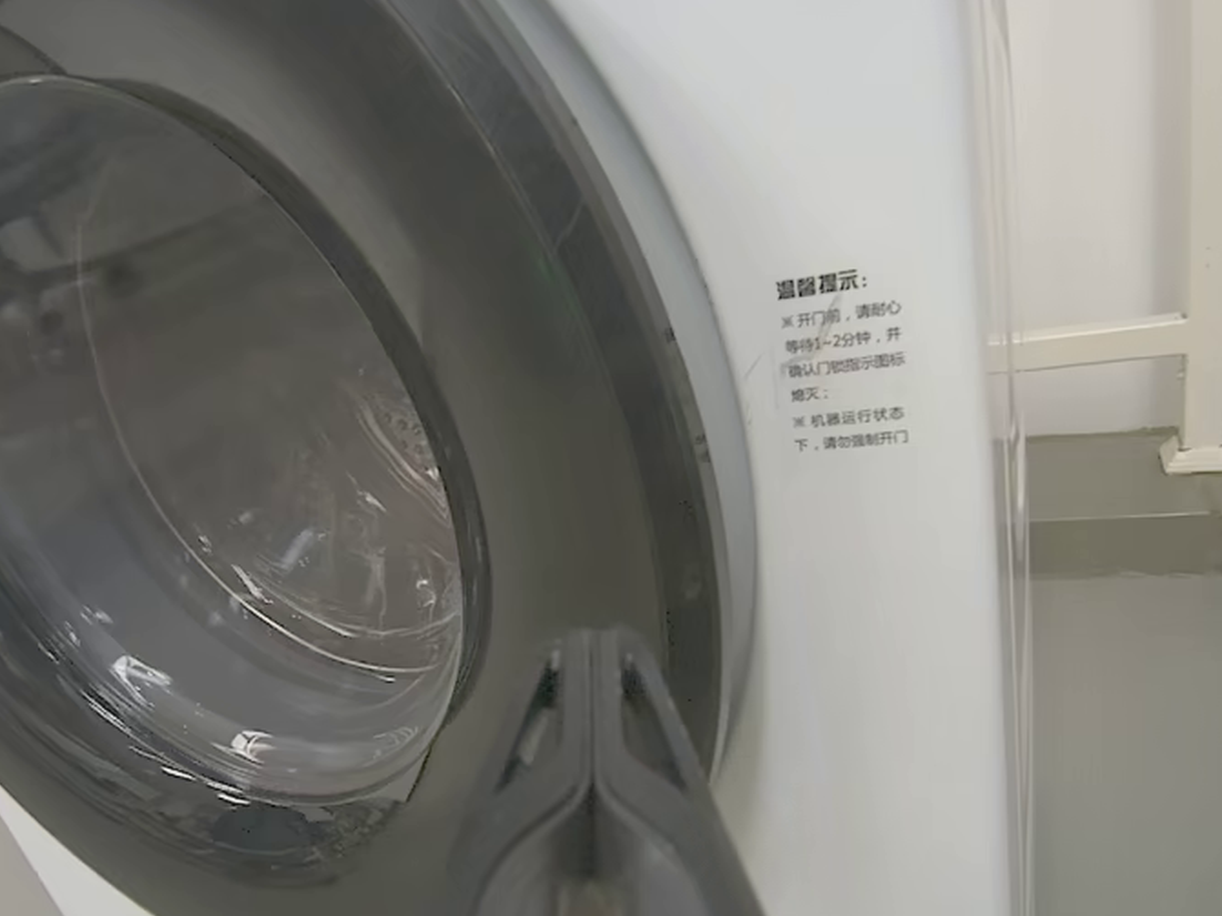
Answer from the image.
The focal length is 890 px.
the printed notice near [842, 366] grasp width = 0.03 metres
the printed notice near [842, 366] estimated length = 0.04 metres
the printed notice near [842, 366]–the white washing machine near [339, 221] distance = 0.12 metres
